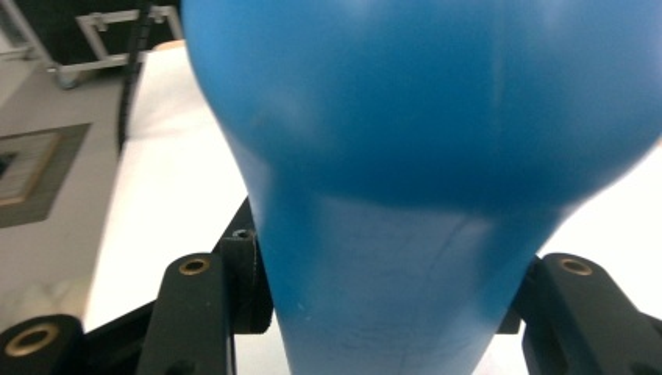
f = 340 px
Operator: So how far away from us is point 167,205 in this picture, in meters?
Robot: Looks like 0.291 m.
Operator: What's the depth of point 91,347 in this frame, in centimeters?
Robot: Point 91,347 sits about 6.3 cm away.
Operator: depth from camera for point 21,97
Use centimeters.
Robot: About 178.0 cm.
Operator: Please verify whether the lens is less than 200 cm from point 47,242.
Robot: yes
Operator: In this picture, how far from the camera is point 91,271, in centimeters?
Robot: Its depth is about 99.9 cm.
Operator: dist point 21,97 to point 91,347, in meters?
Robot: The distance is about 2.393 m.
